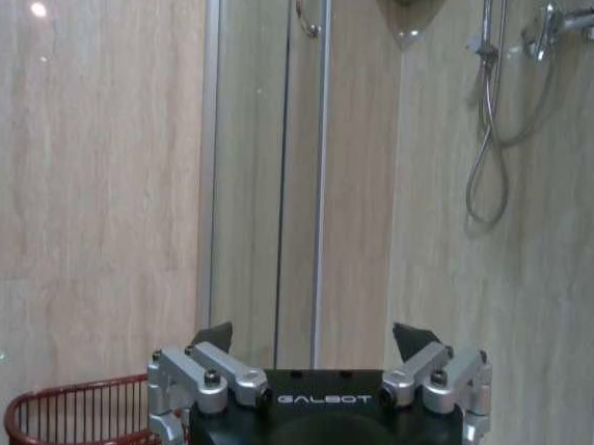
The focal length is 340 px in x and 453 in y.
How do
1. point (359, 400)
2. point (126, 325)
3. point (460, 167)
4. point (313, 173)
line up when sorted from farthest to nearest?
point (460, 167), point (126, 325), point (313, 173), point (359, 400)

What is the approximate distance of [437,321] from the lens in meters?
1.232

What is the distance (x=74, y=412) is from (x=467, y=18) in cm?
148.6

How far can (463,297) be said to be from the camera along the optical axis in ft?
3.811

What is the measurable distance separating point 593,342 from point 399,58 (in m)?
0.967

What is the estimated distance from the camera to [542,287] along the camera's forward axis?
0.986 metres

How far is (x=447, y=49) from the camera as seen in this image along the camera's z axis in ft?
4.090

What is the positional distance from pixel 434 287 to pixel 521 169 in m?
0.410

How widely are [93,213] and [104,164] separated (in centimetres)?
9.2

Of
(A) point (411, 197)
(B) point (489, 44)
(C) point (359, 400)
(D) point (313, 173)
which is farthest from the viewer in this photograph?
(A) point (411, 197)

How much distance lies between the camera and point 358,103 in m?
1.288

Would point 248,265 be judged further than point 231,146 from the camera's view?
No

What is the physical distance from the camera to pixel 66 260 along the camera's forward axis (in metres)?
0.789

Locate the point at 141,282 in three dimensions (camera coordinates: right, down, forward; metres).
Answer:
(-0.405, 0.118, 0.883)

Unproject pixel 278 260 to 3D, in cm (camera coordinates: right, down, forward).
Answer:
(-3.5, 5.7, 66.7)

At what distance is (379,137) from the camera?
4.444 ft

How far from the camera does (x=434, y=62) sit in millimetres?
1282

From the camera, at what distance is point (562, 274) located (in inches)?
37.48

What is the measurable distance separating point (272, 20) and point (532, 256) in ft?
2.969

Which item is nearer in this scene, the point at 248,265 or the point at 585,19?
the point at 248,265

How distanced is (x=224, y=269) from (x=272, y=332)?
0.248 metres

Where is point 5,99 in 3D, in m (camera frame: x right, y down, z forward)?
(-0.618, -0.197, 0.714)

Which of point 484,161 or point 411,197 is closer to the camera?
point 484,161
